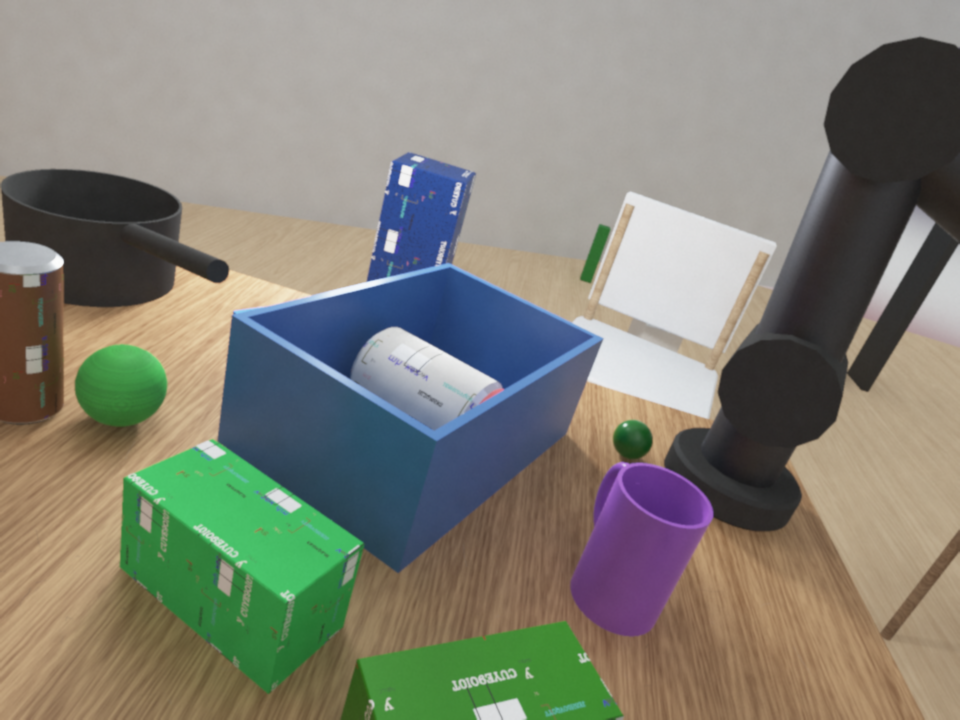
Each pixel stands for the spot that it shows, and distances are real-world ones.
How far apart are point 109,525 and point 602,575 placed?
0.347 meters

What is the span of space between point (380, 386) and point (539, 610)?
9.48 inches

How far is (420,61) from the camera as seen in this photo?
336.8cm

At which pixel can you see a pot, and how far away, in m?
[104,247], 0.674 m

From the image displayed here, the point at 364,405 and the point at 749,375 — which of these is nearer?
the point at 364,405

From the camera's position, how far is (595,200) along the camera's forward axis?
13.652 feet

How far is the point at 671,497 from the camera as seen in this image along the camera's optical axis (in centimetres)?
51.3

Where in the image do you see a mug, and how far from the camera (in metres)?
(638, 546), 0.461 metres

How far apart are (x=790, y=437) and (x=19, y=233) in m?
0.774

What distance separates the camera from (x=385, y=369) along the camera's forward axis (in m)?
0.610

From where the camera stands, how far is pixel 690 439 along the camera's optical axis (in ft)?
2.375

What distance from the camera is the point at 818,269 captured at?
58.5 centimetres

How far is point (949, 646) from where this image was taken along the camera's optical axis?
1846mm

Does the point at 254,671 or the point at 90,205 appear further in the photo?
the point at 90,205

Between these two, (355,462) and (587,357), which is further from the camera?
(587,357)

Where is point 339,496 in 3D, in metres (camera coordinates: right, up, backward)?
(-0.106, -0.103, -0.501)

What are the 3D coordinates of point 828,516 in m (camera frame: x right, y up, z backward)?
(1.200, -0.539, -2.294)

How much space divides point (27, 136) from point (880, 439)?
4.046m

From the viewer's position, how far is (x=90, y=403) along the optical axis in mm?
512
